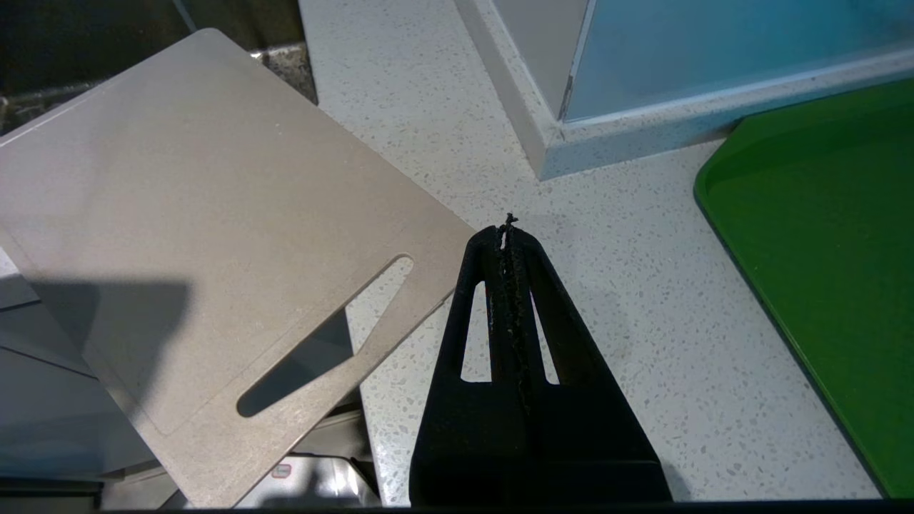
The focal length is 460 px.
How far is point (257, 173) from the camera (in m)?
0.370
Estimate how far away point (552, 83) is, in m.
0.324
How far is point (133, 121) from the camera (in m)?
0.394
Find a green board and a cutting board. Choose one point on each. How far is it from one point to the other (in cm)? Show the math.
Green board: pixel (804, 184), depth ≈ 36.8 cm
Cutting board: pixel (208, 215), depth ≈ 35.1 cm
Gap in the image plane ≈ 47.2 cm
Depth gap = 36.8 − 35.1 = 1.7 cm
Total distance = √(gap in the image plane² + depth gap²) = √(47.2² + 1.7²) = 47.2 cm
